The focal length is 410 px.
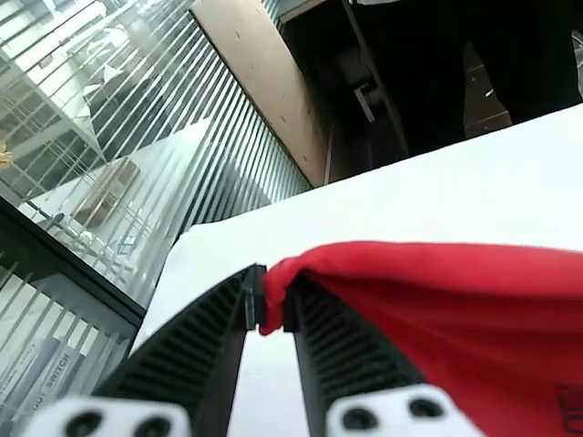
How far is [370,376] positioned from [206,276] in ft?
2.009

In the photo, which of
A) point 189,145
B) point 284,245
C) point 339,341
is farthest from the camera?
point 189,145

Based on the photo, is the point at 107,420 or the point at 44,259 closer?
the point at 107,420

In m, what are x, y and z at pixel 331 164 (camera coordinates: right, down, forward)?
(0.191, -0.258, 1.968)

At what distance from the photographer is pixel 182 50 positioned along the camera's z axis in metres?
1.223

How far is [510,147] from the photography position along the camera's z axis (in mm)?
539

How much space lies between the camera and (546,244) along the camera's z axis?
1.386 feet

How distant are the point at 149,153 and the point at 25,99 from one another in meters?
0.288

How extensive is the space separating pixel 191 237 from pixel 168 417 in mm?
732

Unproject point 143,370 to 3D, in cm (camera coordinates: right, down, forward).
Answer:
(-3.1, 3.2, 8.7)

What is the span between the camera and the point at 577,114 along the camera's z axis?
1.704 feet

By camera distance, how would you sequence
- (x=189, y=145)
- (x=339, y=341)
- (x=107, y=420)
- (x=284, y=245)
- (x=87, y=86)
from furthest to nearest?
(x=189, y=145) > (x=87, y=86) > (x=284, y=245) > (x=339, y=341) > (x=107, y=420)

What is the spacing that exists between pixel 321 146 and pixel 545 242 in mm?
1539

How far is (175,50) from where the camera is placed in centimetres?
119.3

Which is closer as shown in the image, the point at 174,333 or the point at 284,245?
the point at 174,333

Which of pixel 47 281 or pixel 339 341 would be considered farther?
pixel 47 281

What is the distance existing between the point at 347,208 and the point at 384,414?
549 mm

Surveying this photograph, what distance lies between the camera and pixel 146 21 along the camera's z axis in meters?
1.128

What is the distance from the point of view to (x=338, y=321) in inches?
4.14

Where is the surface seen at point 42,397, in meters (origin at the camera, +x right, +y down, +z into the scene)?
(-0.380, 0.273, 0.628)

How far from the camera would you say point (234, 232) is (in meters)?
0.723

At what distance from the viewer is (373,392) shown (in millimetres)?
79

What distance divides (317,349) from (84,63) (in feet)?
3.284
